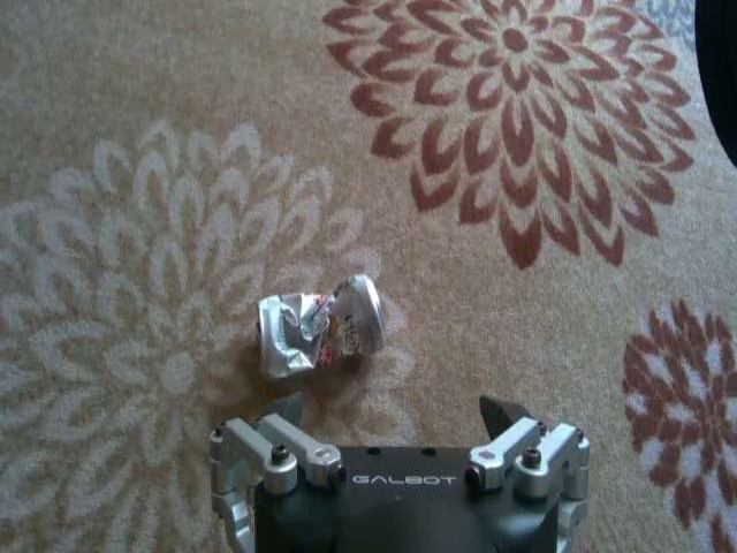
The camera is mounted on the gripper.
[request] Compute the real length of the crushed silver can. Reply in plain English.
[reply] I'd guess 105mm.
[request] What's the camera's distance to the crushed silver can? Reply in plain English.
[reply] 333mm.
